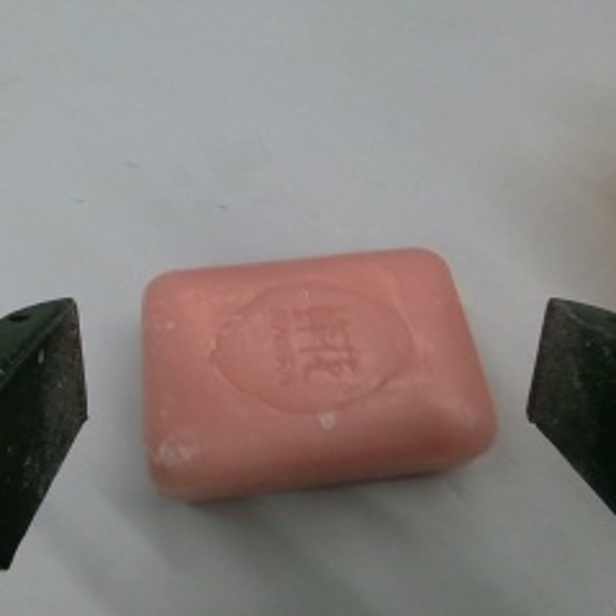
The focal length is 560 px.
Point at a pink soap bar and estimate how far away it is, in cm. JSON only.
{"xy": [316, 388], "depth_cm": 11.9}
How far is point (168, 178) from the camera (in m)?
0.19
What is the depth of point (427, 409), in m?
0.12
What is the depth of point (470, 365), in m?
0.12
